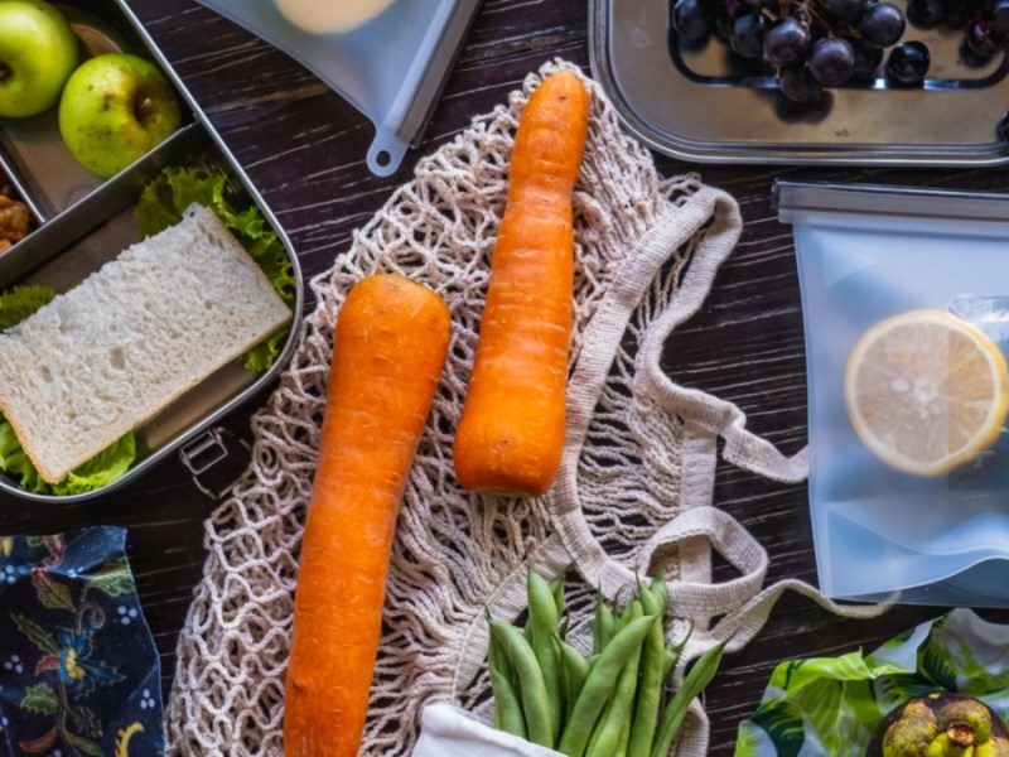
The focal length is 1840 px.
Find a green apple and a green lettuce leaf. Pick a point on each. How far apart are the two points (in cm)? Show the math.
Green apple: pixel (116, 111), depth ≈ 77.4 cm
Green lettuce leaf: pixel (241, 226), depth ≈ 77.6 cm
Gap across the image ≈ 7.1 cm
Depth gap = 77.6 - 77.4 = 0.2 cm
Straight-line distance = sqrt(gap across the image^2 + depth gap^2) = sqrt(7.1^2 + 0.2^2) = 7.1 cm
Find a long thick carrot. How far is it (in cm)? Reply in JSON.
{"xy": [526, 307], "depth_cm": 77.8}
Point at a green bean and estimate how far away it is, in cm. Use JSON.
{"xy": [546, 644], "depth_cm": 76.3}
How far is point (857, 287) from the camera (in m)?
0.788
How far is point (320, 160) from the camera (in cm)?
80.7
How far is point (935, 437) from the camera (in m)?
0.760
